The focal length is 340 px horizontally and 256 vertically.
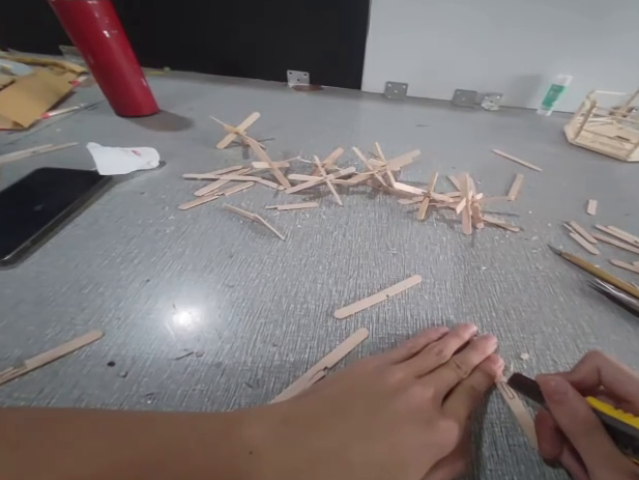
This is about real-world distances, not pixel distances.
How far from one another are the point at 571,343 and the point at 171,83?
835 mm

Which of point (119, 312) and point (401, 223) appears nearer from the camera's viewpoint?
point (119, 312)

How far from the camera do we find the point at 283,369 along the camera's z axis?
0.258m

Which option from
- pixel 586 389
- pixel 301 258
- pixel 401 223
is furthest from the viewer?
pixel 401 223

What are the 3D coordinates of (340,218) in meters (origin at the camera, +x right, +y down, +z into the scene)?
(0.025, -0.032, 0.380)

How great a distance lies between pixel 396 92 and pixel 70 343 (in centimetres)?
74.5

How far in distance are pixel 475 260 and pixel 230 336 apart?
0.237 m

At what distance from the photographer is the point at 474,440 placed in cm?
21.6

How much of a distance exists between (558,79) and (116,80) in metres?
0.779

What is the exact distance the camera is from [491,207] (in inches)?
15.47

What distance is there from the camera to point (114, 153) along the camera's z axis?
43.3 cm

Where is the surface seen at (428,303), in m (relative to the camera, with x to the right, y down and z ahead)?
(0.097, 0.074, 0.291)

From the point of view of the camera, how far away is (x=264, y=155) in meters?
0.420

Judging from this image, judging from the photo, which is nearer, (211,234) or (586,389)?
(586,389)

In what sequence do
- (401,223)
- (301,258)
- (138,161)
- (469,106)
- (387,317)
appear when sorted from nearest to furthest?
(387,317) < (301,258) < (401,223) < (138,161) < (469,106)

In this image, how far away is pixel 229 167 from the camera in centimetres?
45.5

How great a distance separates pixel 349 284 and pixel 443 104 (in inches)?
24.62

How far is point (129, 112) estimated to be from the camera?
0.560 meters

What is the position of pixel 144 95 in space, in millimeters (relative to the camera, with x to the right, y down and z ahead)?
(-268, -300, 549)

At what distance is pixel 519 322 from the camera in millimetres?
273

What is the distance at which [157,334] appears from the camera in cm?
28.5

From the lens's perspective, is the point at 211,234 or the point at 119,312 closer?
the point at 119,312

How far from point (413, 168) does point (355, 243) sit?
20.5cm
